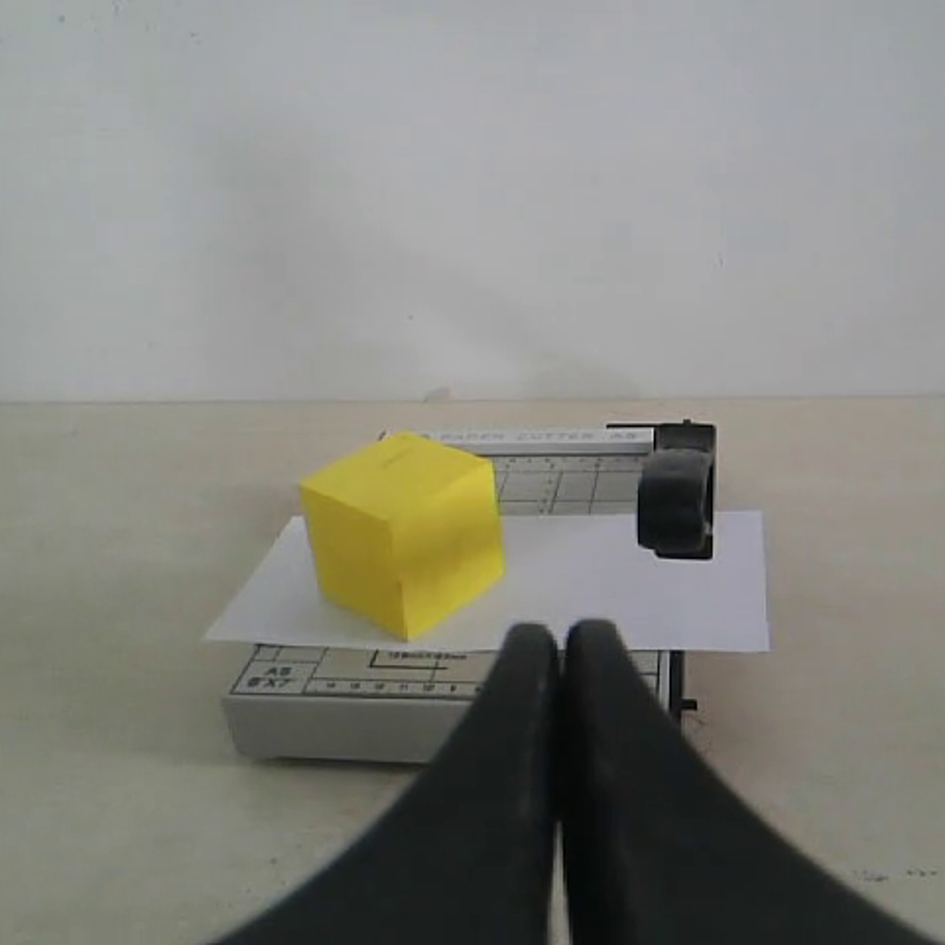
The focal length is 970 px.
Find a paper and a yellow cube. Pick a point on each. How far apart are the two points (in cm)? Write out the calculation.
Paper: at (575, 566), depth ≈ 45.4 cm
Yellow cube: at (404, 530), depth ≈ 39.3 cm
Difference across the image ≈ 7.4 cm
Depth difference = 45.4 - 39.3 = 6.1 cm
Total distance = sqrt(difference across the image^2 + depth difference^2) = sqrt(7.4^2 + 6.1^2) = 9.6 cm
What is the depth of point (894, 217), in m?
0.627
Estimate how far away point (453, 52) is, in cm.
61.9
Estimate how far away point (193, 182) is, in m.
0.688
